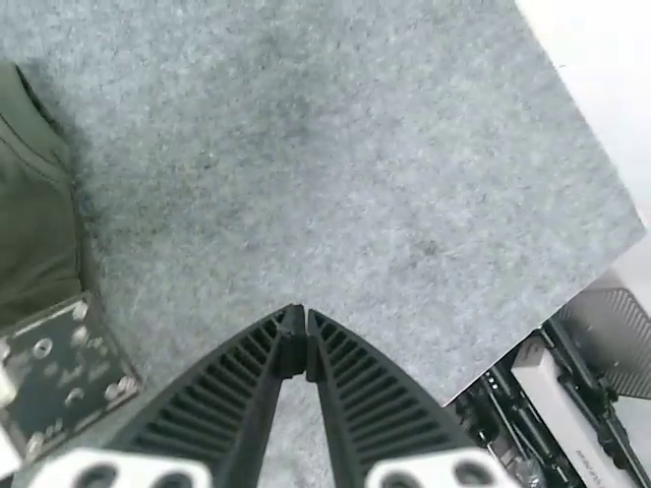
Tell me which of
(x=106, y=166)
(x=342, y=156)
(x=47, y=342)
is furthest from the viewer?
(x=342, y=156)

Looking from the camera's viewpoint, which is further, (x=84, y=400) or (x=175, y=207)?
(x=175, y=207)

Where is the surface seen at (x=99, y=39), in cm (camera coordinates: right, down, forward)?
(-15.5, -13.5, 30.1)

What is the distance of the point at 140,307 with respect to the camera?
0.950ft

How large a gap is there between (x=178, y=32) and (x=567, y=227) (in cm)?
34.2

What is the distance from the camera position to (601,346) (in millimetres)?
1060

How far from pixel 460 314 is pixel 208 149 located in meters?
0.22

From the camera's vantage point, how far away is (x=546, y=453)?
119.1 centimetres

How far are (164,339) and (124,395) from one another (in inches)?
5.65

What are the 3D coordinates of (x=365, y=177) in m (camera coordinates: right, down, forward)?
(0.023, -0.051, 0.345)

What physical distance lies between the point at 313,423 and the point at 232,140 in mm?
202

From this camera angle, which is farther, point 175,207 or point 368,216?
point 368,216

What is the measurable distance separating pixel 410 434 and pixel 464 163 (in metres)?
0.32

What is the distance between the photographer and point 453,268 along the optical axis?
0.36 meters

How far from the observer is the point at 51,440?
14.0 cm

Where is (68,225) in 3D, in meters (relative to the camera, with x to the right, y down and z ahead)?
(-0.161, -0.012, 0.278)

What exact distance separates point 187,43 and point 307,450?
0.29 m

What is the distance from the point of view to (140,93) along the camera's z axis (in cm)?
30.5

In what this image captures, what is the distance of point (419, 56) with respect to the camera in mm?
369

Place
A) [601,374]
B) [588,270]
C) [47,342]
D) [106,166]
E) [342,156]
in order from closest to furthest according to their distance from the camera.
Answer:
[47,342] → [106,166] → [342,156] → [588,270] → [601,374]

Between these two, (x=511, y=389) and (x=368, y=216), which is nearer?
(x=368, y=216)

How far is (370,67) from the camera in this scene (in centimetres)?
35.6

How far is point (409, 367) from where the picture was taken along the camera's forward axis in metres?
0.34
